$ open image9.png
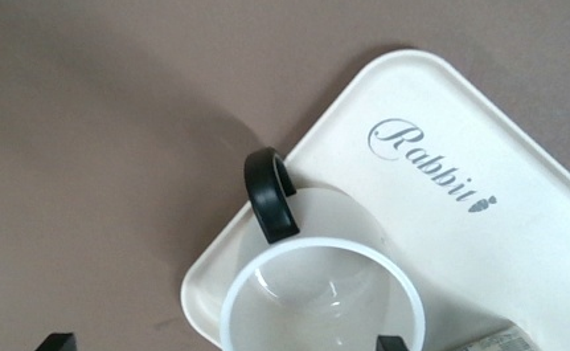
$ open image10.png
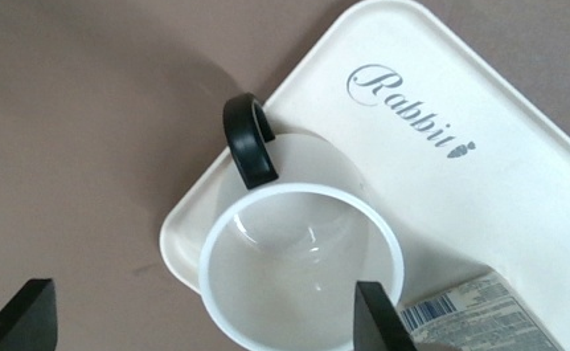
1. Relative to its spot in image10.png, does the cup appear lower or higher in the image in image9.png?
lower
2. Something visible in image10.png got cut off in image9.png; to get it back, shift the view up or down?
down
